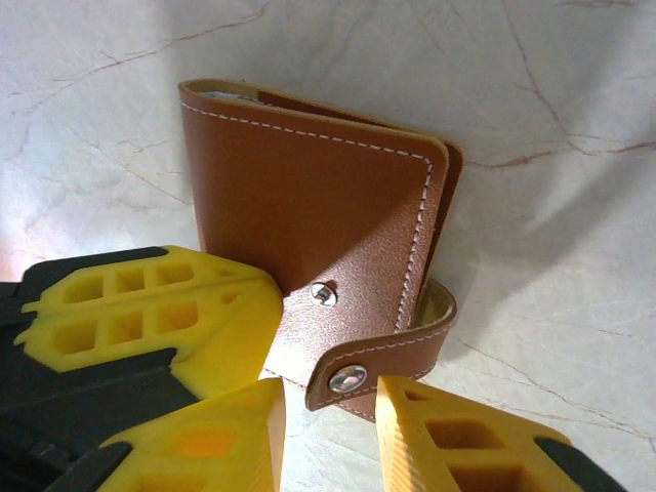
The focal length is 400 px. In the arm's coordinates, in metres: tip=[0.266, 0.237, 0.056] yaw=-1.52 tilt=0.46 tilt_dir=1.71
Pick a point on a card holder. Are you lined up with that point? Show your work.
Card holder: pixel (320, 195)
Going straight down, the gripper lands at: (345, 372)
Gap right in the image ≈ -0.015 m
Gap up in the image ≈ 0.038 m
Image right, in the arm's axes = (cos(yaw), sin(yaw)) = (cos(-1.52), sin(-1.52)) = (0.051, -0.999)
Image up, in the arm's axes = (-sin(yaw), cos(yaw)) = (0.999, 0.051)
Move = gap right * image right + gap up * image up = -0.015 * (0.051, -0.999) + 0.038 * (0.999, 0.051) = (0.037, 0.017) m
Goal = tip + move = (0.266, 0.237) + (0.037, 0.017) = (0.303, 0.254) m
Distance to move = sqrt(0.037^2 + 0.017^2) = 0.041 m
Lined up (within 0.02 m)? 0.041 >= 0.02, so no
